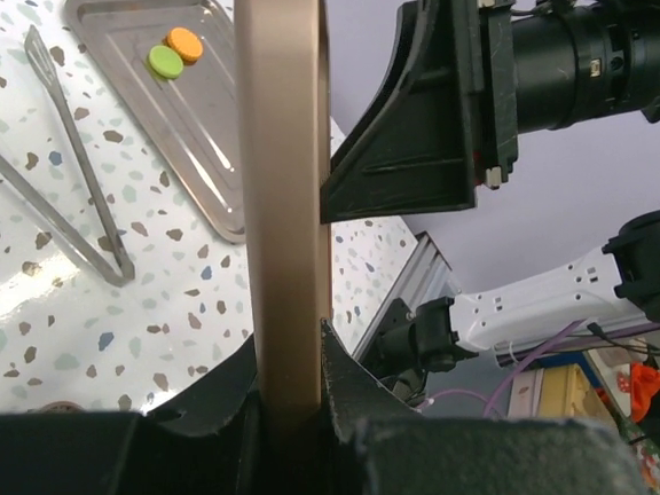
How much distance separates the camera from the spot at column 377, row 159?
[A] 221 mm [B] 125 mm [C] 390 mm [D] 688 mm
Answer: A
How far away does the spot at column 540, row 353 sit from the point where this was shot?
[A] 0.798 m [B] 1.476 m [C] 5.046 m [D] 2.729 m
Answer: A
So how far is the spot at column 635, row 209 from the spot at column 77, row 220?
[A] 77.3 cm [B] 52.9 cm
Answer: A
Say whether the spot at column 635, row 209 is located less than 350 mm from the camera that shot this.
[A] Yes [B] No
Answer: B
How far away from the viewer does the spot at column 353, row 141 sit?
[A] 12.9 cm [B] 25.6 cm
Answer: B
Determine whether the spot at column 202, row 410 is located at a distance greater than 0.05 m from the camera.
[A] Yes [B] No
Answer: A
